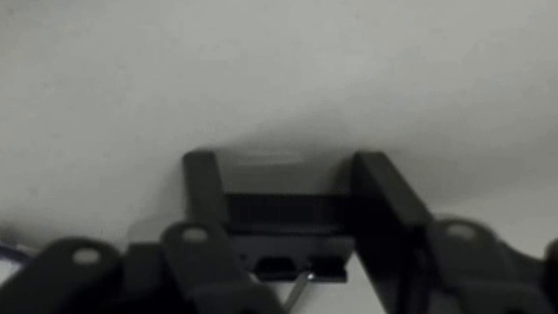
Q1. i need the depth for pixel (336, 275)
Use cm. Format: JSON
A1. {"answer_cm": 17.7}

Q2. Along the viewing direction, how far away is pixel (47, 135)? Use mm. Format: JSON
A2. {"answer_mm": 158}

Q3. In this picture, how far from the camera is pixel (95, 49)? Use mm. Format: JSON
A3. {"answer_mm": 149}

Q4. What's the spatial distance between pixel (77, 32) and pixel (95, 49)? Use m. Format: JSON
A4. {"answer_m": 0.005}

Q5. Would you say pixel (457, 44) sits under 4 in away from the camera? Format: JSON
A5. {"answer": false}

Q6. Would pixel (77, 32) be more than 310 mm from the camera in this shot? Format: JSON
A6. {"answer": false}

